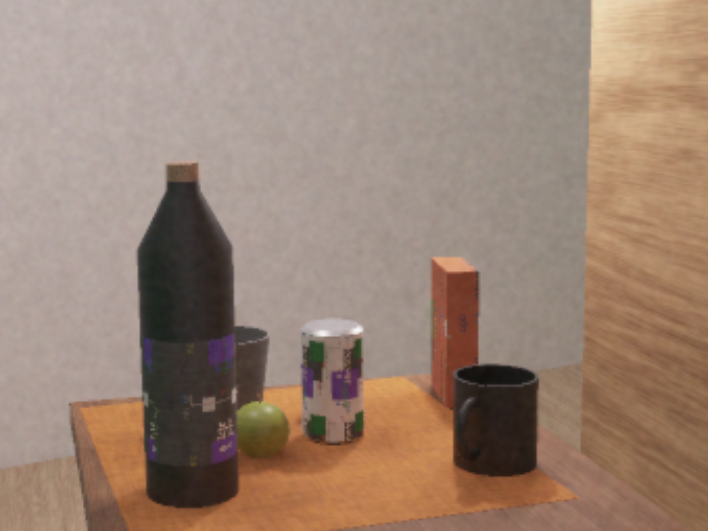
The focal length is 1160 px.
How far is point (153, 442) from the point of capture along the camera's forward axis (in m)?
1.05

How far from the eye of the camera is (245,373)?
1246 mm

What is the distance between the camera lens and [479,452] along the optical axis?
44.62 inches

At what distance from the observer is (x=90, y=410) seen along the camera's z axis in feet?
4.37

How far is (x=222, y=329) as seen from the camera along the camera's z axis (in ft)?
3.40

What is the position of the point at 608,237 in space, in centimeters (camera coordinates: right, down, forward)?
(31.5, -3.5, 147.9)

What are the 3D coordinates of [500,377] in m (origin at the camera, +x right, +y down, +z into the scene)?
(0.147, 0.113, 1.198)

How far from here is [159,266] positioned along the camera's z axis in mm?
1010

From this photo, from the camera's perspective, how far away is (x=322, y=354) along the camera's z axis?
1.20 m

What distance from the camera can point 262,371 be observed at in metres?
1.26

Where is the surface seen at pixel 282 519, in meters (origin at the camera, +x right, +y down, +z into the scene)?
(-0.063, 0.224, 1.026)

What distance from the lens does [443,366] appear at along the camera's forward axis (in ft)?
4.44

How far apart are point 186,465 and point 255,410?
5.42 inches

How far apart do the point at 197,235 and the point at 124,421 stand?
366 mm

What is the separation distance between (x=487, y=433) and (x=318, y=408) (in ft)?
0.61
